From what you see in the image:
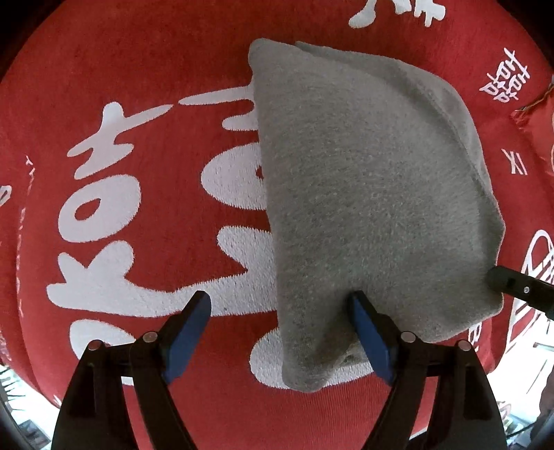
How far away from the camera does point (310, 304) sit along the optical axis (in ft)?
0.393

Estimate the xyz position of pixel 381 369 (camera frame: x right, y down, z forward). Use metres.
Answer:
(0.045, 0.059, 0.072)

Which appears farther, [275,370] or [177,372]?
[275,370]

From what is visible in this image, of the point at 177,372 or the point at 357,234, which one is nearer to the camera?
the point at 177,372

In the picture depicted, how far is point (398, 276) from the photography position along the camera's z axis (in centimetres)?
12.6

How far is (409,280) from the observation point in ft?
0.411

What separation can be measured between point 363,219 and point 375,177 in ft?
0.107

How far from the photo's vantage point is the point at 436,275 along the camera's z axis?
125mm

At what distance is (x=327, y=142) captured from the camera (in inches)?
5.33

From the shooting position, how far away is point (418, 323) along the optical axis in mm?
120

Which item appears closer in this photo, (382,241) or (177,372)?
(177,372)

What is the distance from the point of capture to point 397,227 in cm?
12.9

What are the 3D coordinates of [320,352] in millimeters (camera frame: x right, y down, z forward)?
(25, 72, 116)

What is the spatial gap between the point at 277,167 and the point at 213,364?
157 mm

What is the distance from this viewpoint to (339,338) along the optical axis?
11.9 cm

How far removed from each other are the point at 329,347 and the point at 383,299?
47mm

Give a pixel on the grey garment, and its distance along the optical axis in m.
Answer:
(374, 193), 0.131 m

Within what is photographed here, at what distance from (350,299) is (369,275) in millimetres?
21
